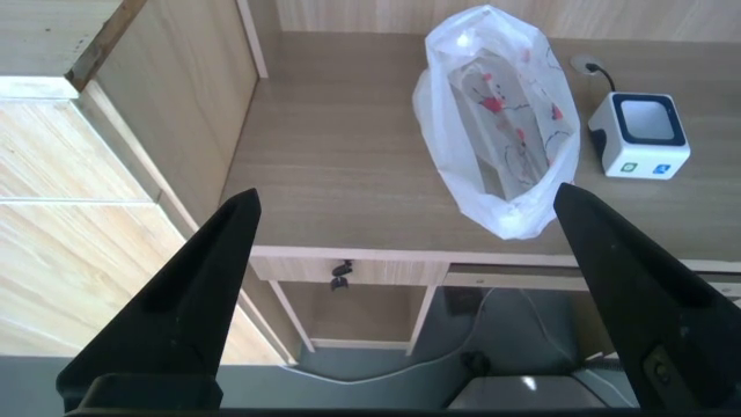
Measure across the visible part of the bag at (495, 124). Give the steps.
Physical size ~ 19.1 cm
Opposite edges: (428, 150), (571, 96)
Size in pixels = sqrt((571 - 428)**2 + (150 - 96)**2) = 153 px
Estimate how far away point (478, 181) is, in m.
0.457
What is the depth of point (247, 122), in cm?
60.3
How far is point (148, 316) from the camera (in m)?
0.079
